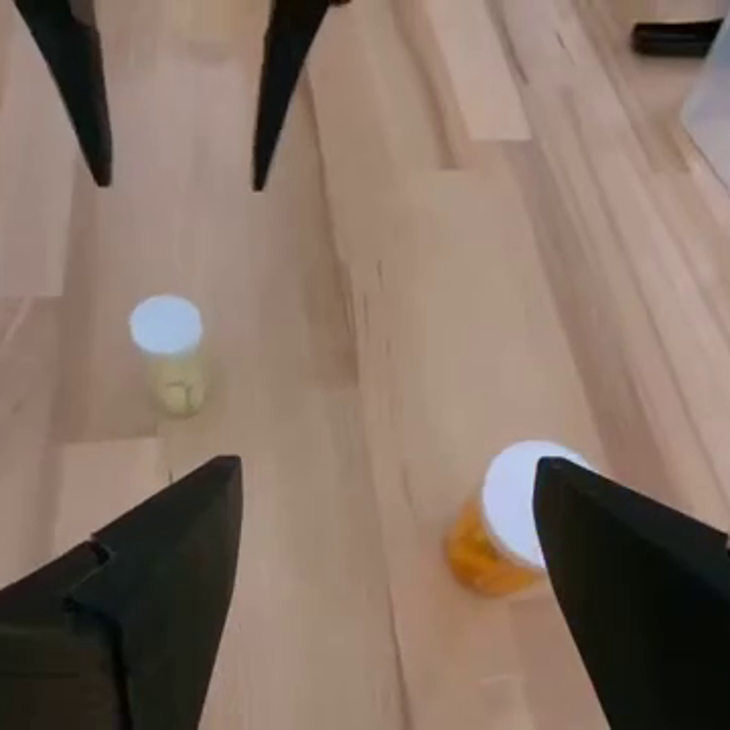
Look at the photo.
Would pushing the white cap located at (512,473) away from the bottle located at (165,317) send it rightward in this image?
yes
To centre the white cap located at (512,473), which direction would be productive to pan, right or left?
right
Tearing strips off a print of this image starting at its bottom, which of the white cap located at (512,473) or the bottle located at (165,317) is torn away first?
the white cap
